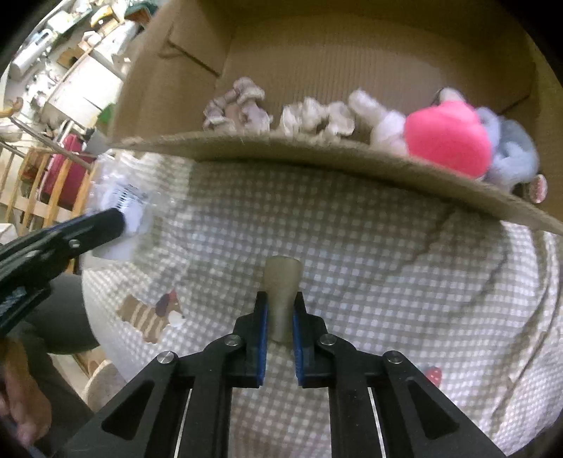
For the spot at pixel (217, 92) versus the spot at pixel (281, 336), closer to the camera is the spot at pixel (281, 336).
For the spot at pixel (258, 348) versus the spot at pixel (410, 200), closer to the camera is the spot at pixel (258, 348).
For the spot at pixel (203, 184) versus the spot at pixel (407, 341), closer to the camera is the spot at pixel (407, 341).
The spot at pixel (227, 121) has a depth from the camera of 15.0 cm.
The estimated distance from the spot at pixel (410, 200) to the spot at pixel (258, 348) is 11.4 cm.
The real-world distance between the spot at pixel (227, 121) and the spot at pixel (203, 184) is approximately 5.5 cm.
